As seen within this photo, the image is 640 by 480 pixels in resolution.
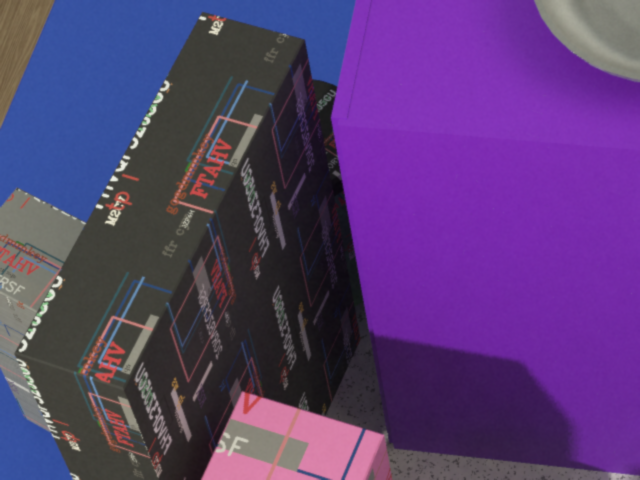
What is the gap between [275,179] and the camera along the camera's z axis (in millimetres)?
1022

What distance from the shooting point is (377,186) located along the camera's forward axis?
3.204 ft

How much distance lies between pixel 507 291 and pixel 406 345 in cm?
8.5

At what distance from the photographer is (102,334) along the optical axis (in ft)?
3.046

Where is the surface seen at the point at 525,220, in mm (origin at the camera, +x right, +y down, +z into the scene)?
(95, -9, 979)

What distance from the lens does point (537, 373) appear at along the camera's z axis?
3.615 feet

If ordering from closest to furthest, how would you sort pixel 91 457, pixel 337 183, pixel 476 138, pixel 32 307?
pixel 476 138, pixel 91 457, pixel 32 307, pixel 337 183

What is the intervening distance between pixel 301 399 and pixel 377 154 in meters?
0.251

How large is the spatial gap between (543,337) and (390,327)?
7.9 centimetres

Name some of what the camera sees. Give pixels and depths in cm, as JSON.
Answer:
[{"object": "box", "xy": [199, 269], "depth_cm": 95.8}]

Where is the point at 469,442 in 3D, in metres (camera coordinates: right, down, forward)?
(0.084, 0.113, 1.184)

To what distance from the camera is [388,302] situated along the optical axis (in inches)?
41.97

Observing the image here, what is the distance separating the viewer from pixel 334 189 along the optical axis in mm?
1156

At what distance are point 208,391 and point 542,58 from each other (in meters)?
0.229

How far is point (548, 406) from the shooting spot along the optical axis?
1.131m

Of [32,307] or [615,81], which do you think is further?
[32,307]

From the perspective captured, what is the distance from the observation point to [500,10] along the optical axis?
3.164 feet

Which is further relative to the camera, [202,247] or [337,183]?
[337,183]
